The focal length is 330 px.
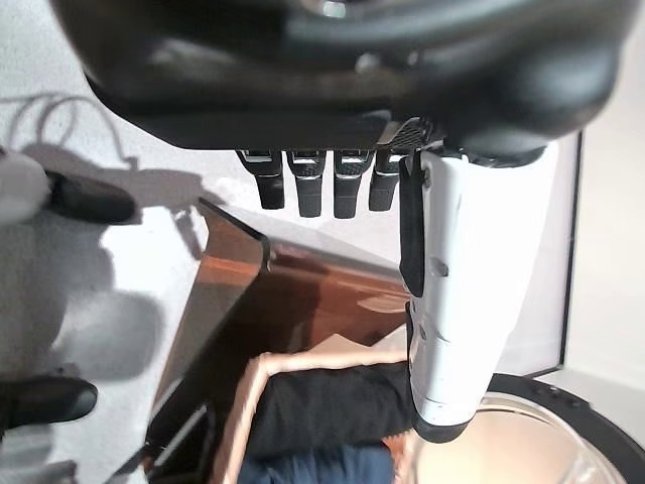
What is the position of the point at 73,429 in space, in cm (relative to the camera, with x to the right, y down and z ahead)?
(-43.6, 32.2, 54.9)

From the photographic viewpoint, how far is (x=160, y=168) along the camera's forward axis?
0.588 meters

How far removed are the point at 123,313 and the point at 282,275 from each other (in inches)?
16.32

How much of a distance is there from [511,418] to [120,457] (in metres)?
0.688

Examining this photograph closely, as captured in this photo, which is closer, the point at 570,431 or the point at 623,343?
the point at 570,431

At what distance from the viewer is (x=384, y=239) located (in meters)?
0.912

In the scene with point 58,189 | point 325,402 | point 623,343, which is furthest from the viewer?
point 623,343

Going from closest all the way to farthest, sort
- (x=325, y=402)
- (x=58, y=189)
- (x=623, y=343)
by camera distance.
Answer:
1. (x=325, y=402)
2. (x=58, y=189)
3. (x=623, y=343)

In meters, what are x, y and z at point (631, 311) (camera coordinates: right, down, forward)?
(1.255, 0.300, 1.341)

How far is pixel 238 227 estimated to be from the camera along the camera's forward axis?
14.91 inches

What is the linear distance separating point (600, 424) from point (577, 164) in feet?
4.614

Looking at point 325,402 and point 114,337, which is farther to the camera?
point 114,337

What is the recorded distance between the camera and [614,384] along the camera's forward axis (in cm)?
137.1

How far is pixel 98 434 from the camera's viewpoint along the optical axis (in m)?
0.568

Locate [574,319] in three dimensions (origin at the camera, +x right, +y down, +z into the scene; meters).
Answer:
(1.145, 0.375, 1.513)

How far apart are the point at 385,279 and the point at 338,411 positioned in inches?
6.10

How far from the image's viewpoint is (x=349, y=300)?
1.296ft

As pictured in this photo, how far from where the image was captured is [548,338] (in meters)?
1.511

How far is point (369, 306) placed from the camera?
0.423 metres

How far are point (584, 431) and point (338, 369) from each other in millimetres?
447

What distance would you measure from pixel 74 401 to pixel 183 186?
1.327 ft

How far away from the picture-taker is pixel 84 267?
0.538m

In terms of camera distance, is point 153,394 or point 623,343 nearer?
point 153,394
